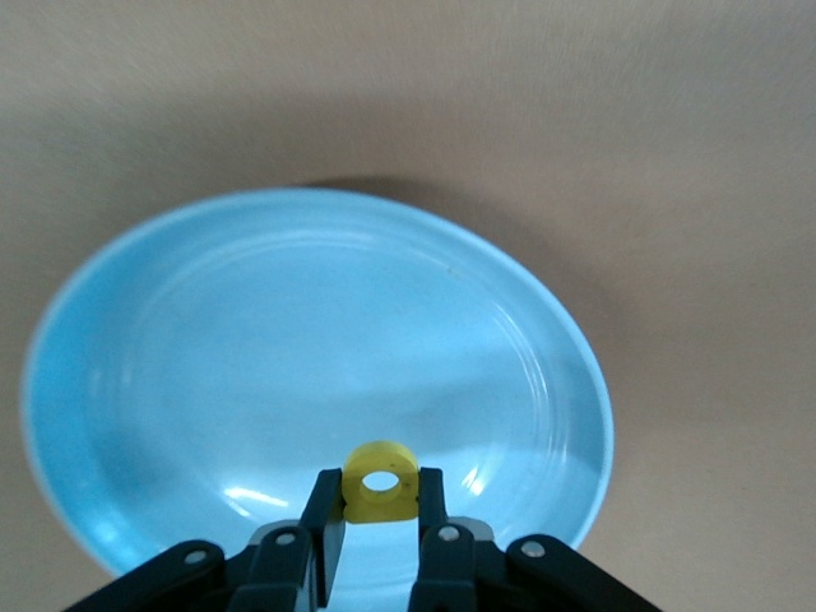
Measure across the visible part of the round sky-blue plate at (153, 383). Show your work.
Actual span ≈ 18.1 cm
Opposite edges: (22, 393), (595, 358)
Span in pixels = √((595 − 22)² + (393 − 358)²) = 574 px
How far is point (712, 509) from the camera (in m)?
0.21
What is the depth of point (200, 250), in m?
0.16
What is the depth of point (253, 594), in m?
0.09
